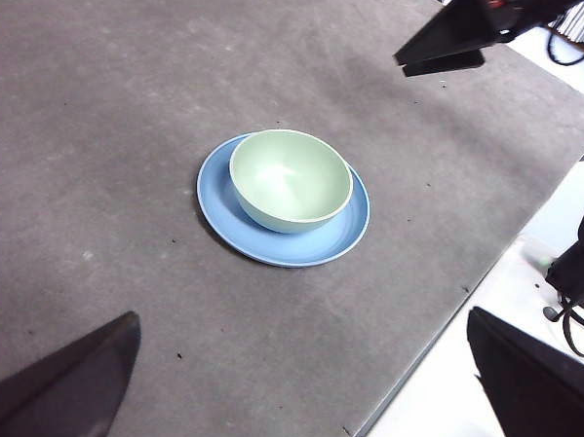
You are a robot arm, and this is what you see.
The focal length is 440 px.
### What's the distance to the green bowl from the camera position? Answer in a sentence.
The estimated depth of the green bowl from the camera is 0.535 metres.

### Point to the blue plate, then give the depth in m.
(x=323, y=244), 0.490 metres

